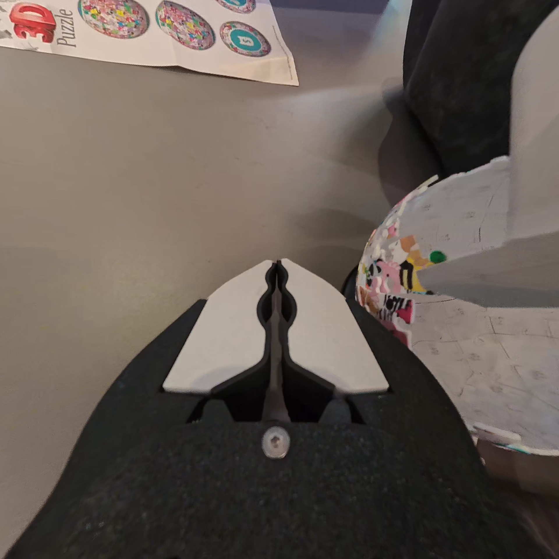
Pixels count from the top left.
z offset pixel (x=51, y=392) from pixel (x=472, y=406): 23 millimeters
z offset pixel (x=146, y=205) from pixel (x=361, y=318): 59 millimeters
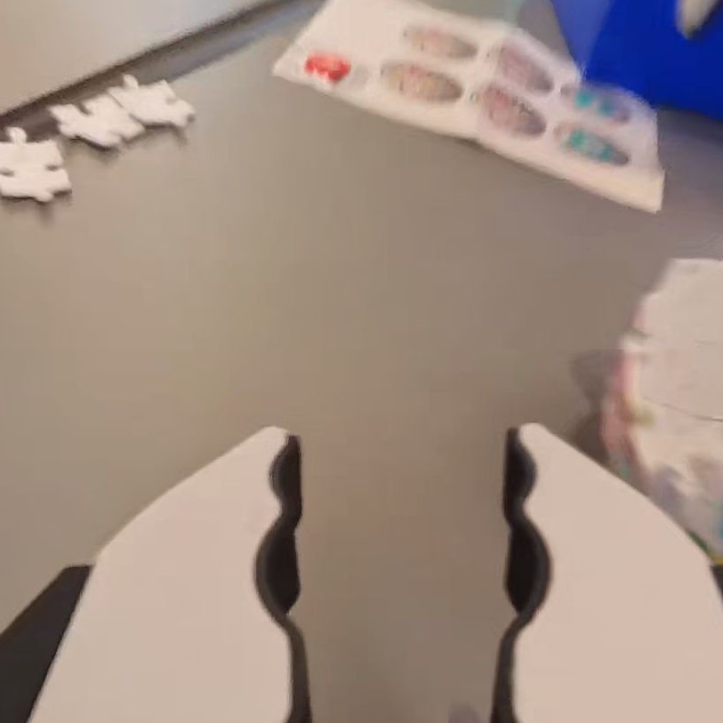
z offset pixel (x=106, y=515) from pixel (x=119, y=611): 110 millimeters
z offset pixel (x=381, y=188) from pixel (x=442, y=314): 54 millimeters
